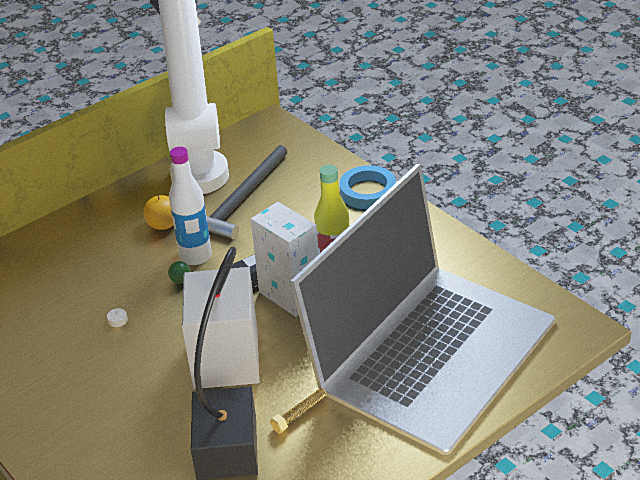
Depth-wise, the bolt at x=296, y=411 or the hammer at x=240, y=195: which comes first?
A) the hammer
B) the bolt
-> B
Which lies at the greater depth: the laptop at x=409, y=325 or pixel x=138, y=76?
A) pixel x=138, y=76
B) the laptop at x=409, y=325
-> A
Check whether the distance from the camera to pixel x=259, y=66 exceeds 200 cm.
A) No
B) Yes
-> B
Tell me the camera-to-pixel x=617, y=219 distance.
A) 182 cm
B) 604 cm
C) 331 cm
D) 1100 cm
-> C
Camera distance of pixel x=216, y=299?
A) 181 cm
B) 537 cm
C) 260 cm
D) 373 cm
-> A
